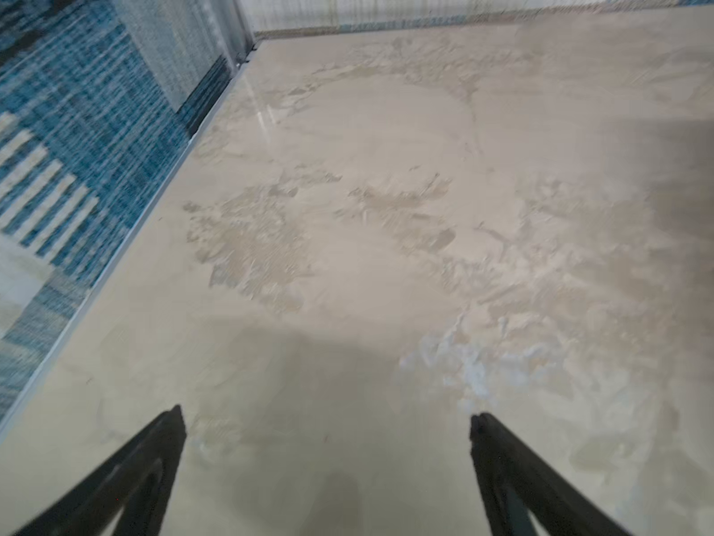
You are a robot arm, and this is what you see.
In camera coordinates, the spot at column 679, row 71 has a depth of 26.2 centimeters.
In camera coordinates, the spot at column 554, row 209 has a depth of 20.9 centimeters.
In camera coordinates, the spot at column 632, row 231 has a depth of 19.6 centimeters.
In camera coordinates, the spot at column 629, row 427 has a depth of 14.7 centimeters.
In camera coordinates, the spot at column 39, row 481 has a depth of 14.9 centimeters.
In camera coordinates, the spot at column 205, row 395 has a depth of 16.5 centimeters.
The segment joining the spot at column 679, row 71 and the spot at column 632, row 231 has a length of 17.0 centimeters.
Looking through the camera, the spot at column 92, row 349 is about 18.5 centimeters away.
